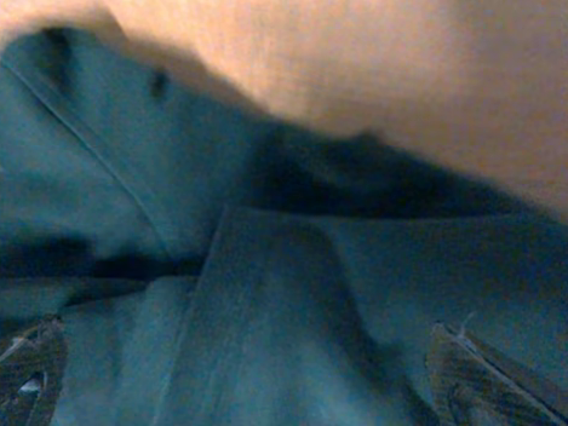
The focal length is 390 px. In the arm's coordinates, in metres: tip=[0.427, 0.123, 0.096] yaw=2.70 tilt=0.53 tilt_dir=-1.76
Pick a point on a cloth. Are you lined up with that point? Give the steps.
Cloth: pixel (349, 264)
Where the gripper would land: (276, 293)
Offset right in the picture ≈ 0.031 m
Offset up in the picture ≈ 0.017 m
Picture right, in the arm's axes = (cos(yaw), sin(yaw)) = (cos(2.70), sin(2.70)) = (-0.904, 0.427)
Picture up, in the arm's axes = (-sin(yaw), cos(yaw)) = (-0.427, -0.904)
Move = offset right × picture right + offset up × picture up = 0.031 × (-0.904, 0.427) + 0.017 × (-0.427, -0.904) = (-0.035, -0.002) m
Goal = tip + move = (0.427, 0.123) + (-0.035, -0.002) = (0.392, 0.121) m
Distance to move = √((-0.035)² + (-0.002)²) = 0.035 m
Lined up (within 0.02 m)? 0.035 ≥ 0.02, so no
